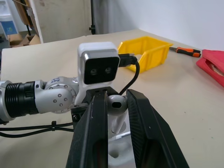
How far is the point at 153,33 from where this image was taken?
2.747 feet

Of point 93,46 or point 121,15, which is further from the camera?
point 121,15

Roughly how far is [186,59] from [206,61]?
10.7 centimetres

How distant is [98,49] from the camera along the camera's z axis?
0.161 meters

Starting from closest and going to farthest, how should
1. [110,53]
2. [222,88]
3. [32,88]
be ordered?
[110,53], [32,88], [222,88]

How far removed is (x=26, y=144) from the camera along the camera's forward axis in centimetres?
24.0

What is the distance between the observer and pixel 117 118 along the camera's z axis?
116 mm

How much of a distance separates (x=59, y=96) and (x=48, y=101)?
1.8 cm

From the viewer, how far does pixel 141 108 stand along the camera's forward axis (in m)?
0.072

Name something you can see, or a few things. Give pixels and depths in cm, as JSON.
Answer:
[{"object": "tiny glossy white earbud", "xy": [117, 102], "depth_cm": 9.8}]

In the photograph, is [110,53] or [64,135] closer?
[110,53]

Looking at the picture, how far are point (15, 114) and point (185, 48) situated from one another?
658 mm

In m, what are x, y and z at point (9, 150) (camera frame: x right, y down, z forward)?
(-0.169, 0.114, 0.231)

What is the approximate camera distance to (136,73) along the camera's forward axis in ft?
0.736

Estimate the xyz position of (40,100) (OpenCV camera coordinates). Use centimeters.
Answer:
(-11.0, 2.8, 21.8)

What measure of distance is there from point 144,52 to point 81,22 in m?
0.896

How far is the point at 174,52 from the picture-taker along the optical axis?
2.030 ft

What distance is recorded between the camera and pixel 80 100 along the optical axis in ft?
0.656
